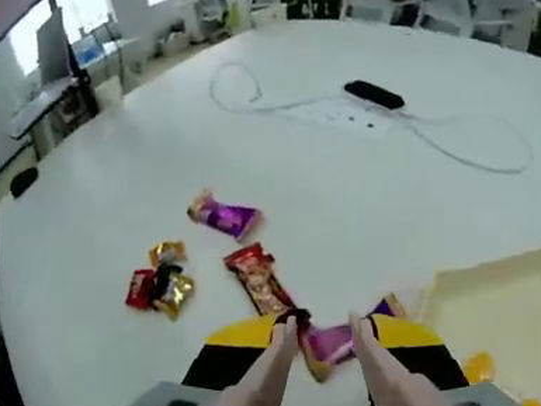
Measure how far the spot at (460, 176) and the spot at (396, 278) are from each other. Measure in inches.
~6 in
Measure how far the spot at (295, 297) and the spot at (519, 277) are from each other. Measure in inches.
~8 in
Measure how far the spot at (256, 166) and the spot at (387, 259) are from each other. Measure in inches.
~8 in
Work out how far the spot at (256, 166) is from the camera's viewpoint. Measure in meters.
~0.38 m
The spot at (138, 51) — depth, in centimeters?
~406 cm
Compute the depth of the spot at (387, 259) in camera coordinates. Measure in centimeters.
~25 cm
